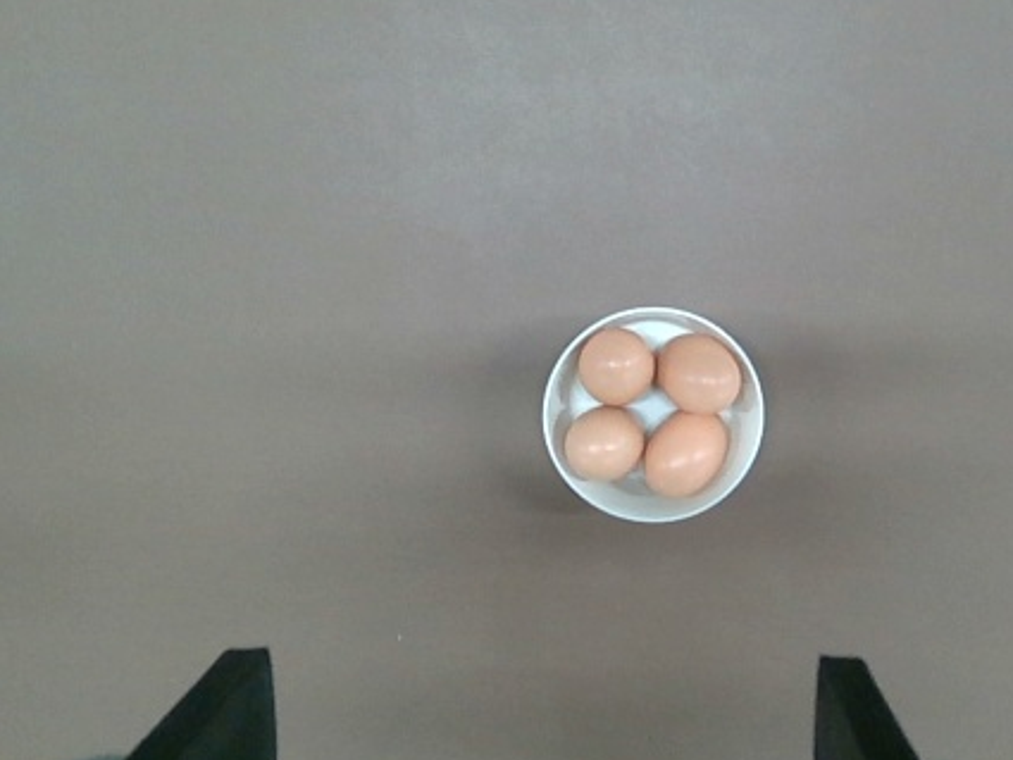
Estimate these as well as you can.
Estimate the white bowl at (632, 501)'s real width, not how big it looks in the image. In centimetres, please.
12.1 centimetres
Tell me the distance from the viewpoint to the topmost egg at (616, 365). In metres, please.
0.492 metres
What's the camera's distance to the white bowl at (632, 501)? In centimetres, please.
52.0 centimetres
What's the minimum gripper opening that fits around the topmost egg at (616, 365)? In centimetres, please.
4.0 centimetres
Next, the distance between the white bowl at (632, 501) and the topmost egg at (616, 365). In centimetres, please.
8.3 centimetres
